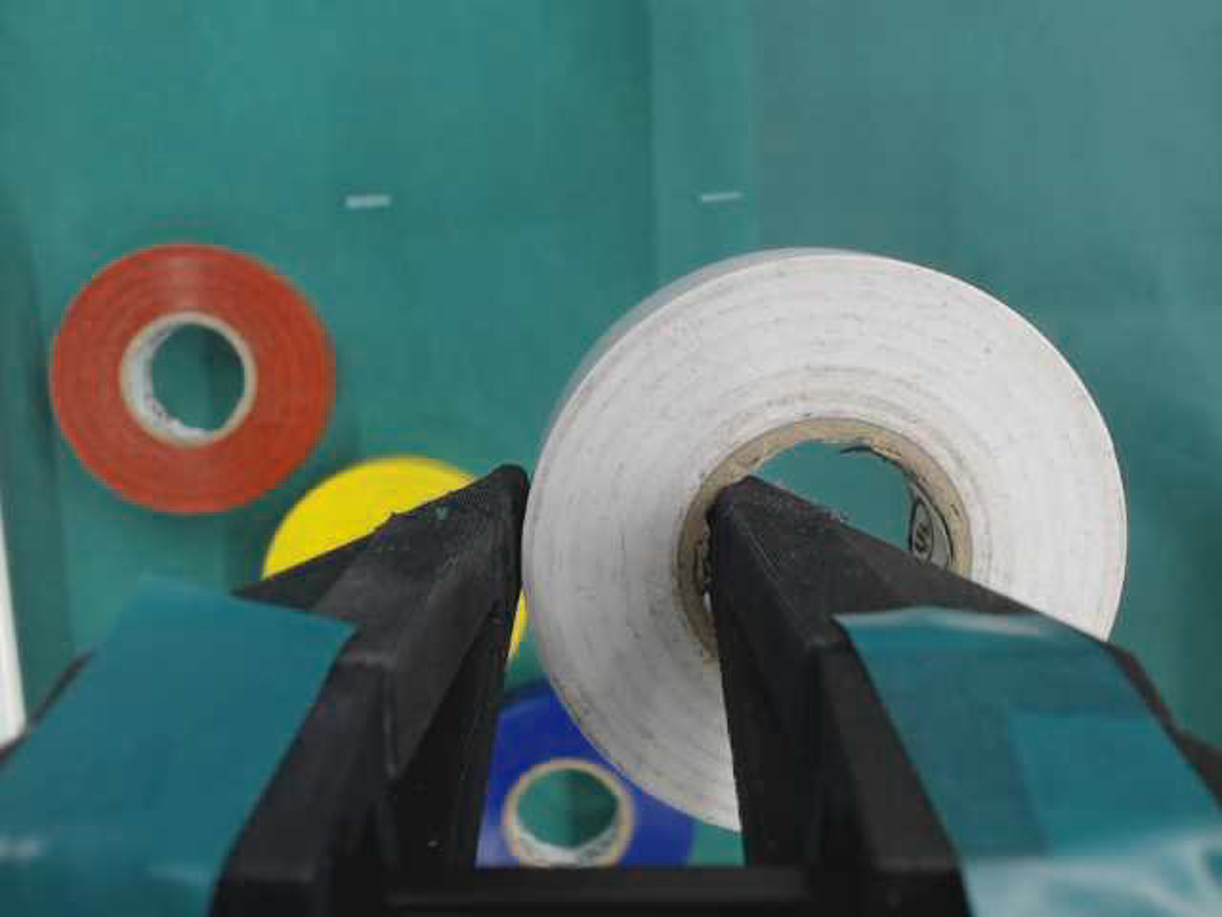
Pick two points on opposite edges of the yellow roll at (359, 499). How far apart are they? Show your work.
True span ≈ 5.3 cm
Edges: (271, 542), (440, 461)
Span in pixels = sqrt((440 - 271)^2 + (542 - 461)^2) = 187 px
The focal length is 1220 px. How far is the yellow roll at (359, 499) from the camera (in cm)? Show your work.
Distance from the camera = focal length * true span / span in pixels = 1220 * 5.3 / 187 = 34.6 cm
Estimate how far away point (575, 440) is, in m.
0.145
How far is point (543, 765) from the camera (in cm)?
34.8
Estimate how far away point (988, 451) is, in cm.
14.7
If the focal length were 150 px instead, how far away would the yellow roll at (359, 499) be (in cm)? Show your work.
Distance from the camera = focal length * true span / span in pixels = 150 * 5.3 / 187 = 4.3 cm
